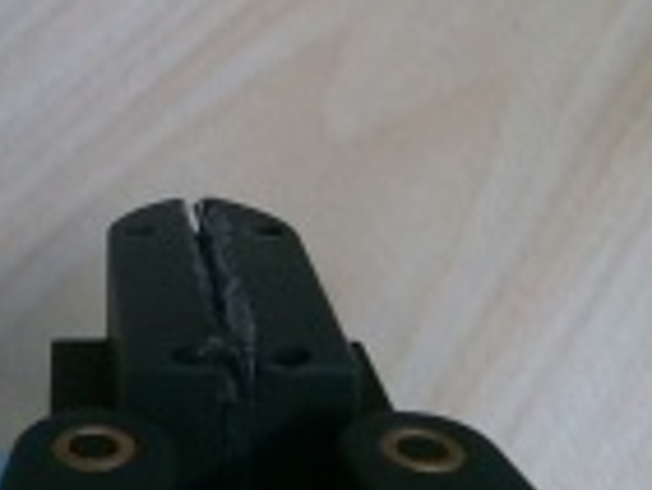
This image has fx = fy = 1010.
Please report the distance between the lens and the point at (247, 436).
3.1 in
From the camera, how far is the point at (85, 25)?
5.3 in
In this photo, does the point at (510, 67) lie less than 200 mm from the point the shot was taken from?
yep
